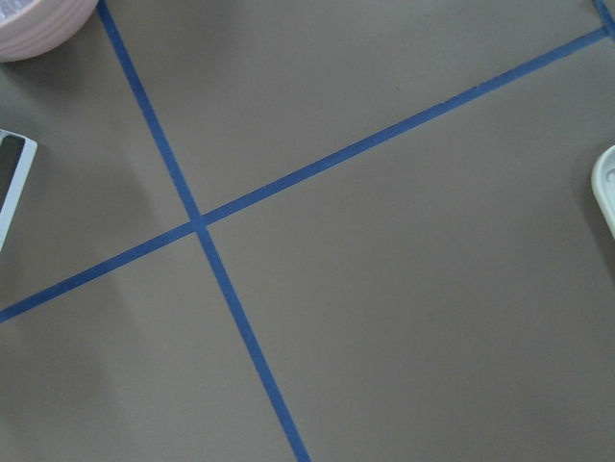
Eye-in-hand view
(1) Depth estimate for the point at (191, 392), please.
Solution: 0.365 m from the camera.
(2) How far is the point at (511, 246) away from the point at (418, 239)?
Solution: roughly 0.078 m
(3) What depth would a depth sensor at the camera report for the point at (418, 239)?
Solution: That's 0.376 m.
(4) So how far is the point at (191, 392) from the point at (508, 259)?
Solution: 0.284 m or so.
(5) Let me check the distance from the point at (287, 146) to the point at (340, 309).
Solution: ~0.145 m
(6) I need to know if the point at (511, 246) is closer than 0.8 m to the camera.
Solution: yes
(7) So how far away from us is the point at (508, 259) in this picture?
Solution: It's roughly 0.373 m from the lens.
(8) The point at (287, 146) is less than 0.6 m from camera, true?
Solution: yes
